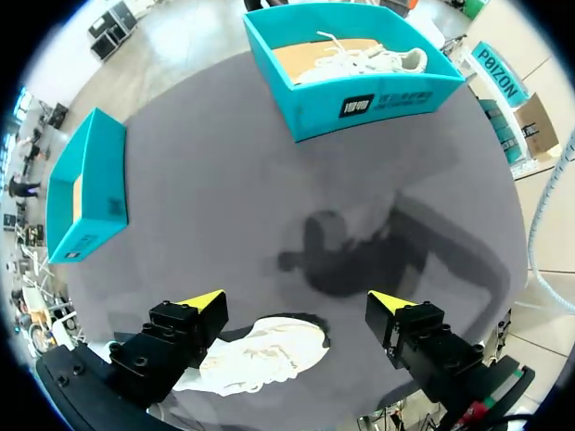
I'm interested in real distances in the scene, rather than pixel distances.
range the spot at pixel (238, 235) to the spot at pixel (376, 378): 16.0 inches.
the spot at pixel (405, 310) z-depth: 2.7 inches.
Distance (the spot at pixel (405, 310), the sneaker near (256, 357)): 9.3 inches.
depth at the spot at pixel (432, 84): 8.3 inches.
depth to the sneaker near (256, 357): 8.5 inches.
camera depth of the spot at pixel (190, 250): 12.7 inches.
